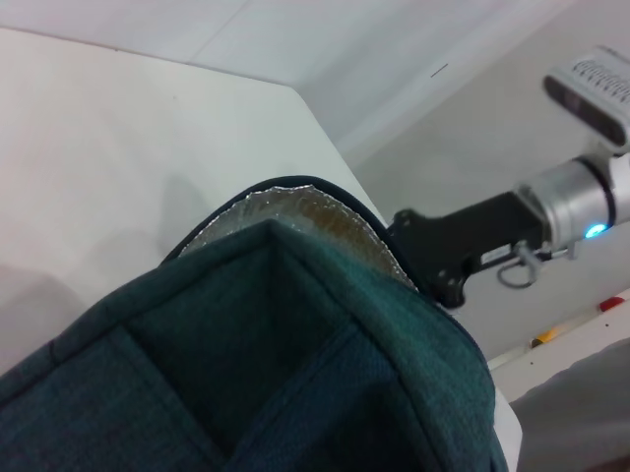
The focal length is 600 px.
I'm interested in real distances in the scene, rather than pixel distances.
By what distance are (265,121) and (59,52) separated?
0.31m

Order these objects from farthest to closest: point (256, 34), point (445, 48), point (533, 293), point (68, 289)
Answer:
point (533, 293)
point (445, 48)
point (256, 34)
point (68, 289)

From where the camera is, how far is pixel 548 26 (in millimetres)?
1425

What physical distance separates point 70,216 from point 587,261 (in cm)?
144.4

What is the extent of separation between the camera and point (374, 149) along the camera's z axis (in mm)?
1558

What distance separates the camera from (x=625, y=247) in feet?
4.97

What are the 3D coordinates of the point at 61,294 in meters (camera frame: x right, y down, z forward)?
(-0.146, 0.033, 0.357)

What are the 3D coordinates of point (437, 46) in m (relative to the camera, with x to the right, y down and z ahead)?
(0.229, -0.341, 1.071)

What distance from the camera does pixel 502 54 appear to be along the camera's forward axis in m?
1.43

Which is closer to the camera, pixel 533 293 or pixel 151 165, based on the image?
pixel 151 165

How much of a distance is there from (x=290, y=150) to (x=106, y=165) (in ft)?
1.13

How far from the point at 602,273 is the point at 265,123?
1159mm

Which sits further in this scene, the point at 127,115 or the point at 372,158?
the point at 372,158

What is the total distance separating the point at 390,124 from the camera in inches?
55.71

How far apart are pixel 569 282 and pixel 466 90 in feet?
1.86

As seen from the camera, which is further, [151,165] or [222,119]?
[222,119]

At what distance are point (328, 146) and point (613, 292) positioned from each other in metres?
1.04

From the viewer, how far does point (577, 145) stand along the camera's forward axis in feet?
4.84

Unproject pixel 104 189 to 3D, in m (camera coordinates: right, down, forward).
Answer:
(-0.148, -0.036, 0.440)

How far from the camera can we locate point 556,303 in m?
1.60

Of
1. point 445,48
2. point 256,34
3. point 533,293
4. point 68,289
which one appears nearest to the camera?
point 68,289

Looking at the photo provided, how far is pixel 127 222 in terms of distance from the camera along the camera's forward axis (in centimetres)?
43.9

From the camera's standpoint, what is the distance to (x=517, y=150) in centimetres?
151.6
